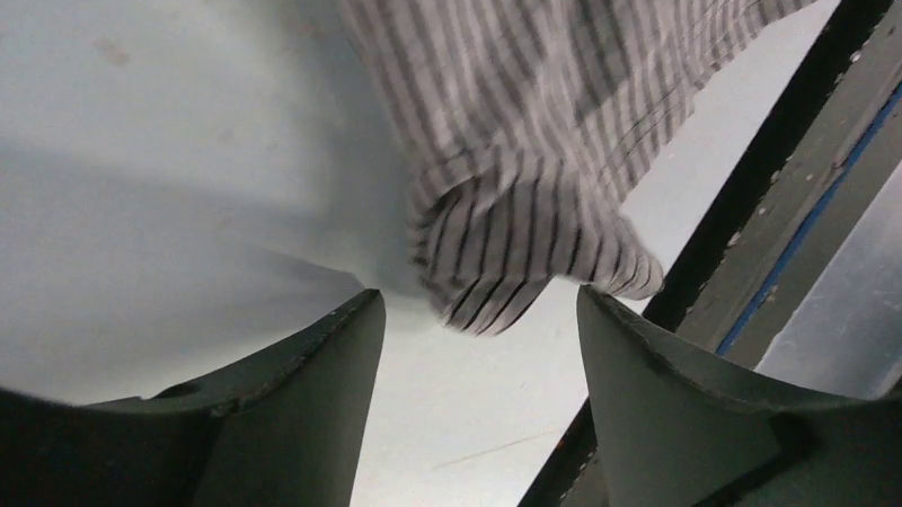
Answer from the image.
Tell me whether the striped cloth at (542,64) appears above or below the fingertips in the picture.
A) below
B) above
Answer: B
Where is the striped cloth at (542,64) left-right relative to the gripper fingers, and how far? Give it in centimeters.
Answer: 1.7 cm to the right
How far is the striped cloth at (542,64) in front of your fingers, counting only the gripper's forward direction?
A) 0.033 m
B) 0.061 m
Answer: A
